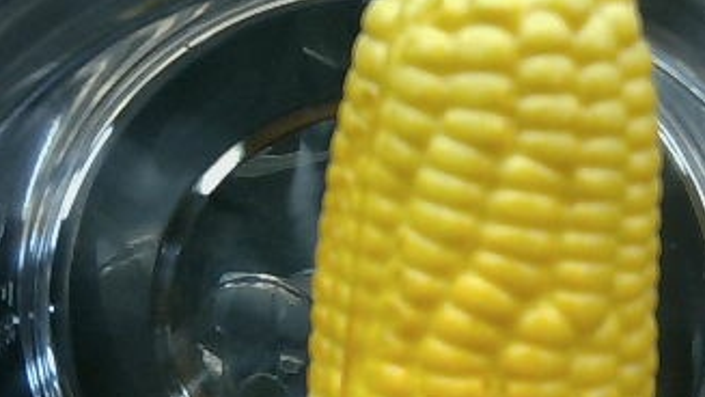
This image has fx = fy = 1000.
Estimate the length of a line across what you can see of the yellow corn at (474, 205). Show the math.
True span ≈ 4.2 cm
Edges: (327, 200), (658, 212)
Apparent span = √((658 - 327)² + (212 - 200)²) = 331 px
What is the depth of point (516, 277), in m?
0.115
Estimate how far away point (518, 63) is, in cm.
10.9
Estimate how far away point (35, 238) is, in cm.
26.7
